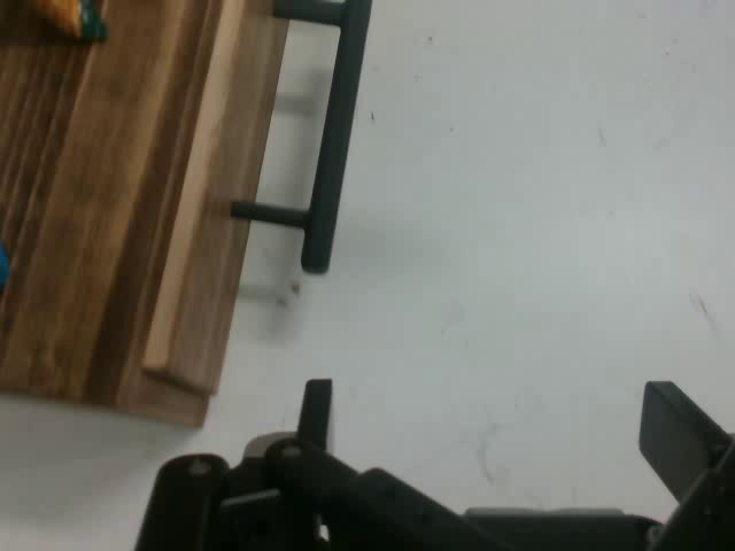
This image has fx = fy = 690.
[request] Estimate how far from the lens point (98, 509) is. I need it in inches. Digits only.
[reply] 15.2
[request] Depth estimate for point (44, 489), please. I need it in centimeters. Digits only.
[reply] 38.8
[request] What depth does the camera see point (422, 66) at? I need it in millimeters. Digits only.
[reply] 471
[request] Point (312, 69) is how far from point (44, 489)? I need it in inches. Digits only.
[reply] 12.0
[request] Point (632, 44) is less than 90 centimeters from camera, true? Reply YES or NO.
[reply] YES
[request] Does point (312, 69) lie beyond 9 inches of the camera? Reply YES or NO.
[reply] YES
